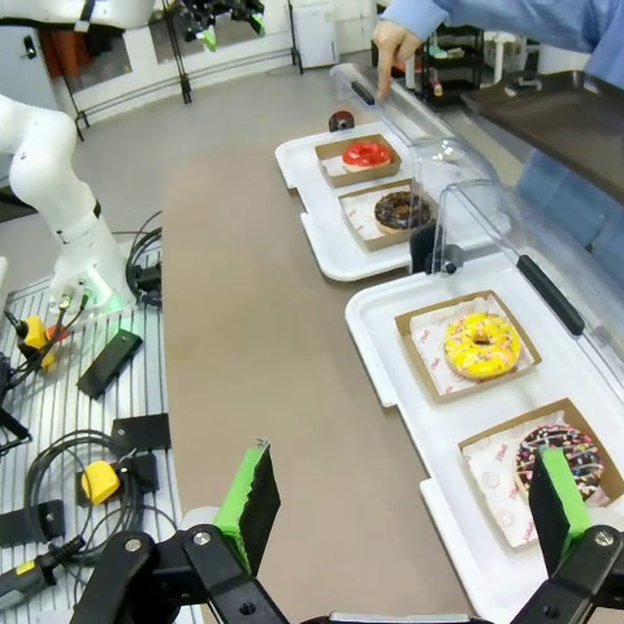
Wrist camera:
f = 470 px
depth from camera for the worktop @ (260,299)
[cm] The worktop @ (260,299) sits about 67.1 cm away.
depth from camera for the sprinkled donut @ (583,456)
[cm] The sprinkled donut @ (583,456) sits about 43.8 cm away.
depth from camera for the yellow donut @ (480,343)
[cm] The yellow donut @ (480,343) sits about 55.5 cm away.
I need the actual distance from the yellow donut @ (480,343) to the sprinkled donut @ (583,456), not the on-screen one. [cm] It comes to 18.4 cm.
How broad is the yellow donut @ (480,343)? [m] Around 0.090 m across.
